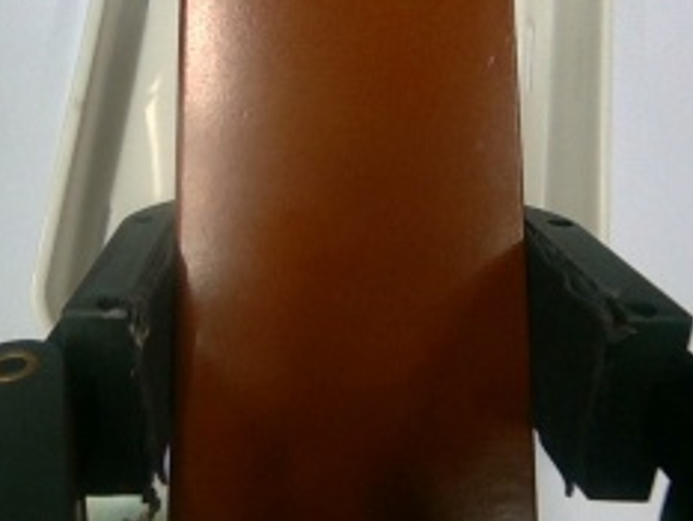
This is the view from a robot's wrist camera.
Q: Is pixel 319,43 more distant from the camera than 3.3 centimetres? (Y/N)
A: Y
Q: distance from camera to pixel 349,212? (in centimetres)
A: about 7.8 centimetres
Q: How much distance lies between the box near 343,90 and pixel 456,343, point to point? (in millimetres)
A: about 34 millimetres
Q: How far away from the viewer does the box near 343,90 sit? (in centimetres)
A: about 7.9 centimetres
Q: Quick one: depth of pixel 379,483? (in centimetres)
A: about 7.7 centimetres
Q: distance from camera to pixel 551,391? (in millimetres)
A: about 80 millimetres
